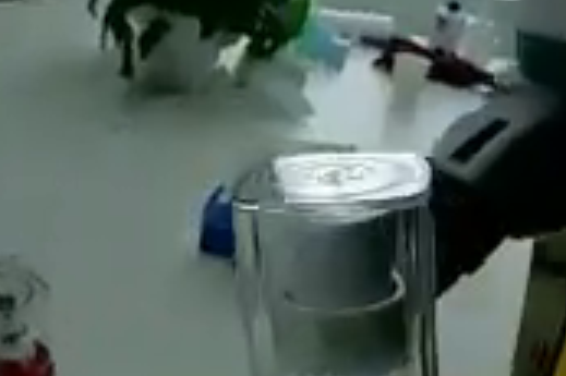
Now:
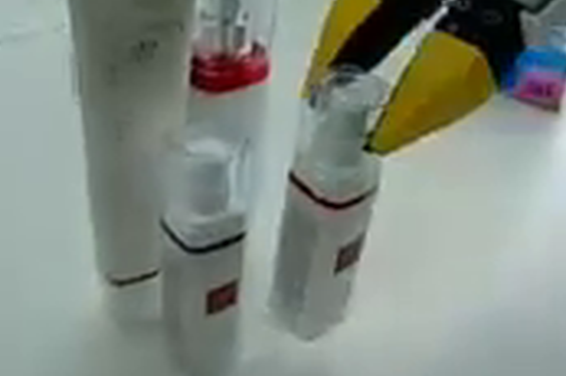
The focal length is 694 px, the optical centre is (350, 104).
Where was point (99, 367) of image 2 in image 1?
out of view
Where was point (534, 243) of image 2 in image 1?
out of view
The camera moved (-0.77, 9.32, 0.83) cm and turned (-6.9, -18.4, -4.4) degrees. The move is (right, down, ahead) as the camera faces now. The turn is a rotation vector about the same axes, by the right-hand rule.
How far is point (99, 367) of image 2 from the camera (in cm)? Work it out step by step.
In image 1: out of view, so can't triangulate
Depth by eye ~ 28.8 cm
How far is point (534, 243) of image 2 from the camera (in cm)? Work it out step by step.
In image 1: out of view, so can't triangulate
Depth by eye ~ 43.0 cm
